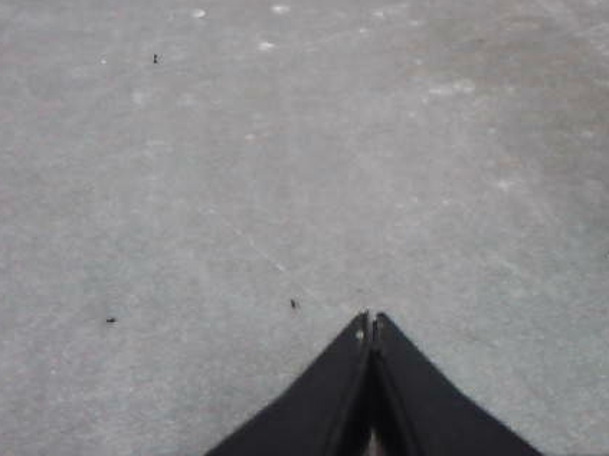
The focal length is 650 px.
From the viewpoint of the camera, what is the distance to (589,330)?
256 mm

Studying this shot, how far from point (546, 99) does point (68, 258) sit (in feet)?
0.959

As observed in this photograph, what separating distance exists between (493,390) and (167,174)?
0.207 m

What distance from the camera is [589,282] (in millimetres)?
276

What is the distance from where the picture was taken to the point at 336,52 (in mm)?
473

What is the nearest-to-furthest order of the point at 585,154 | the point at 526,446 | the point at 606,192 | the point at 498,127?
the point at 526,446 → the point at 606,192 → the point at 585,154 → the point at 498,127

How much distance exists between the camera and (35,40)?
0.505m

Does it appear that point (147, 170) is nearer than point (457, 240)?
No

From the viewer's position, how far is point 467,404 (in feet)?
0.303

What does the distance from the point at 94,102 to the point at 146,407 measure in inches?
9.63

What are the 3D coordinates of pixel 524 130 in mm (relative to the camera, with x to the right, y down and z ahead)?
(131, -58, 376)

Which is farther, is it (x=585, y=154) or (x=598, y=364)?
(x=585, y=154)

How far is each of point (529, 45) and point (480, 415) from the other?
437 millimetres

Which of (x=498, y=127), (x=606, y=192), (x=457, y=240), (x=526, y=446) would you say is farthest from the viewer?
(x=498, y=127)

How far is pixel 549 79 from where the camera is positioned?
0.424 metres

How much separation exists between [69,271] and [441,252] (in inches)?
6.56

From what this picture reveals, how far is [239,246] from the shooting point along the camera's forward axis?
311 mm

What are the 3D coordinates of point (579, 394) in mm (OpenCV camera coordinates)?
(100, 61, 234)

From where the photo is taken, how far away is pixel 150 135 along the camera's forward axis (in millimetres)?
392

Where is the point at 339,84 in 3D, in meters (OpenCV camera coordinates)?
(0.023, -0.096, 0.434)

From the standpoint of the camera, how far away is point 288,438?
0.086 meters

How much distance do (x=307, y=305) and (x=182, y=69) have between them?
0.805 ft
